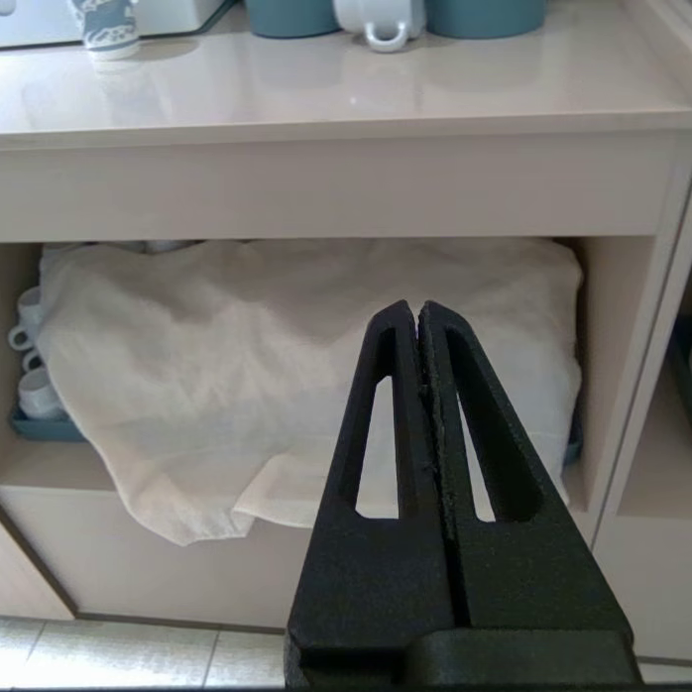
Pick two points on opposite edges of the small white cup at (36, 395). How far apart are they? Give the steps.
True size ≈ 7.2 cm
Edges: (26, 373), (47, 419)
Size in pixels = √((47 − 26)² + (419 − 373)²) = 51 px
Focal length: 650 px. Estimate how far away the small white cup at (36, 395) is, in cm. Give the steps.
Depth = focal length × true size / size in pixels = 650 × 7.2 / 51 = 91.8 cm
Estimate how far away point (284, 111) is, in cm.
49.8
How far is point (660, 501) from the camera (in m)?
0.780
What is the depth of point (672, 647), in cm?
96.7
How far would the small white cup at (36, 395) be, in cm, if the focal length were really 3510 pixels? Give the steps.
Depth = focal length × true size / size in pixels = 3510 × 7.2 / 51 = 495.5 cm
